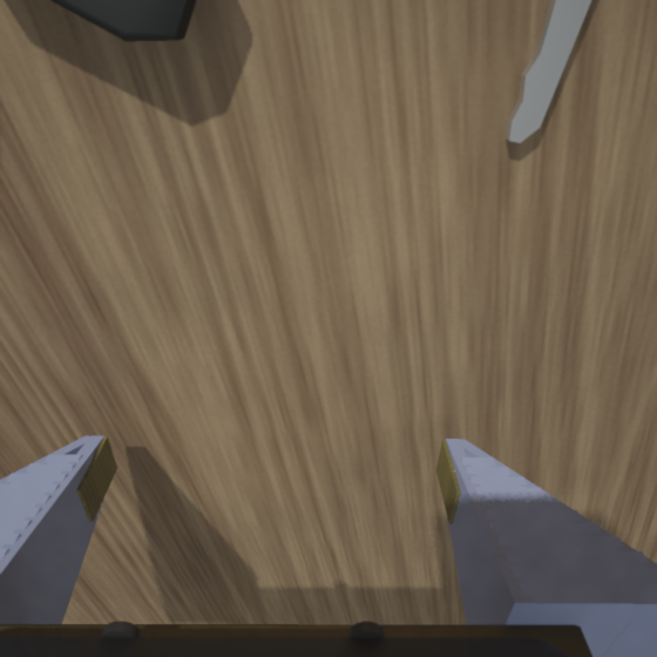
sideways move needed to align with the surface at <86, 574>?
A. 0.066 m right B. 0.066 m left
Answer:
B. 0.066 m left
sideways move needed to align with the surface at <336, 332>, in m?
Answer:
0.014 m right.
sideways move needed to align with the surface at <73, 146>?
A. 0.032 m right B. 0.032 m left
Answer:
B. 0.032 m left
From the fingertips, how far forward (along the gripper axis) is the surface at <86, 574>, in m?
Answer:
0.007 m.
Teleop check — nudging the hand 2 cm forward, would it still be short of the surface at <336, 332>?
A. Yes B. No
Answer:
B. No
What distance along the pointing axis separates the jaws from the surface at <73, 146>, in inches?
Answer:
0.3 in.
